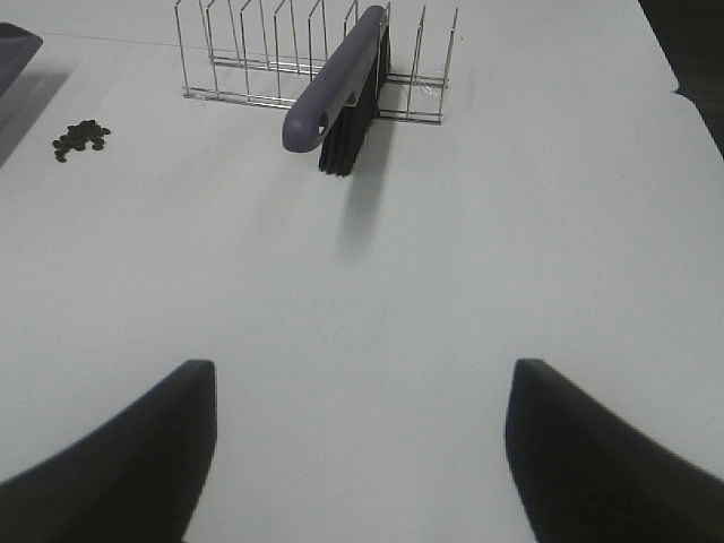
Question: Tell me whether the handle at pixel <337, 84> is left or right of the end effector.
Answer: Left

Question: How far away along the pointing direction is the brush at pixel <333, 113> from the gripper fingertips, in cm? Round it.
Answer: 34 centimetres

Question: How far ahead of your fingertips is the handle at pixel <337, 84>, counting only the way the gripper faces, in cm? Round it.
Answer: 37 centimetres

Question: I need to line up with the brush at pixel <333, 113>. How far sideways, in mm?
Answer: 15 millimetres to the left

